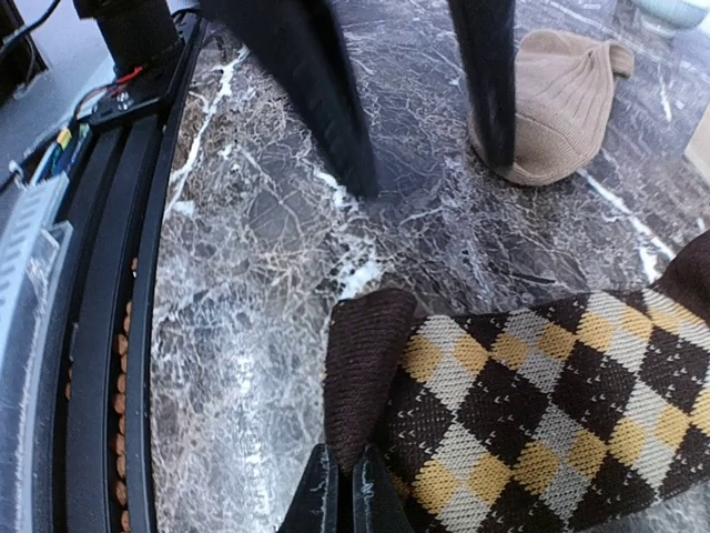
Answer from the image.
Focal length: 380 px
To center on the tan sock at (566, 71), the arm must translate right.
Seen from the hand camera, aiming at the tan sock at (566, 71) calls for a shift up.
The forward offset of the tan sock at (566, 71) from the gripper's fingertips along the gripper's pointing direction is 14.0cm.
